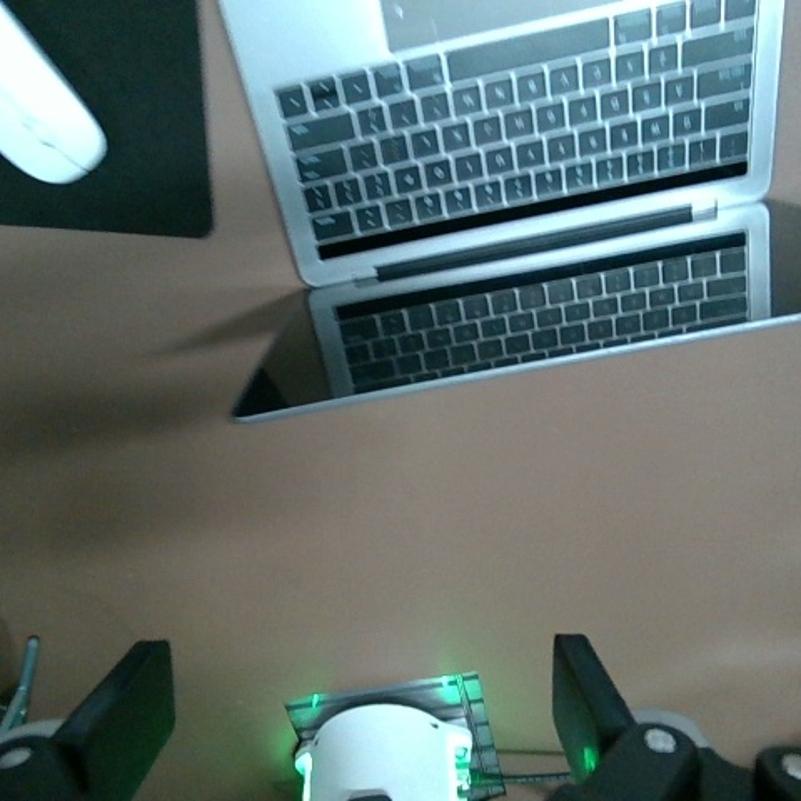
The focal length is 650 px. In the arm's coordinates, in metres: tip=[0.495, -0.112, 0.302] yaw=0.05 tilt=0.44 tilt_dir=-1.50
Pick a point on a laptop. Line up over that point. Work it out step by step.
Laptop: pixel (536, 151)
Spot straight below the gripper: (379, 381)
Error right in the image ≈ 0.093 m
Error up in the image ≈ 0.073 m
Image right, in the arm's axes = (cos(yaw), sin(yaw)) = (cos(0.05), sin(0.05)) = (0.999, 0.050)
Image up, in the arm's axes = (-sin(yaw), cos(yaw)) = (-0.050, 0.999)
Move = error right × image right + error up × image up = 0.093 × (0.999, 0.050) + 0.073 × (-0.050, 0.999) = (0.089, 0.078) m
Target = tip + move = (0.495, -0.112) + (0.089, 0.078) = (0.584, -0.034) m
Length of the move = √(0.089² + 0.078²) = 0.118 m
Lined up before the move (within 0.02 m)? 0.118 ≥ 0.02, so no
